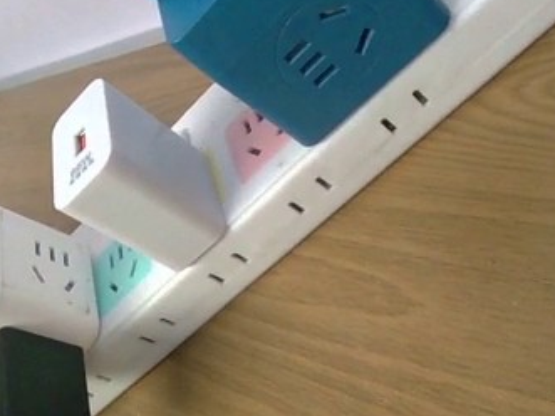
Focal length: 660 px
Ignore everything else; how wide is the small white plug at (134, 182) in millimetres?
68mm
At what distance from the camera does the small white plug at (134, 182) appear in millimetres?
205mm
